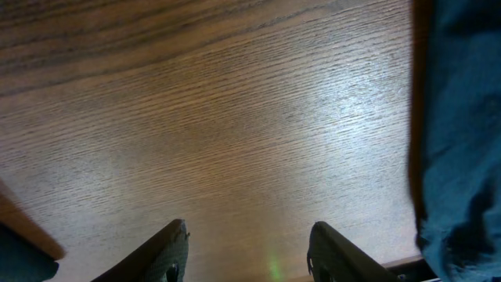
Operator: The gripper should point straight at the garment at (459, 235). How far must it move in each in-plane direction in meters? Use a full sentence.
Robot: The lateral and vertical move bringing the gripper in line with the garment at (459, 235) is 0.199 metres right and 0.109 metres down.
Operator: Estimate the distance between the camera and the garment at (459, 235). (Unit: meters) Use a full sentence.
Robot: The z-distance from the camera to the garment at (459, 235) is 0.238 metres.
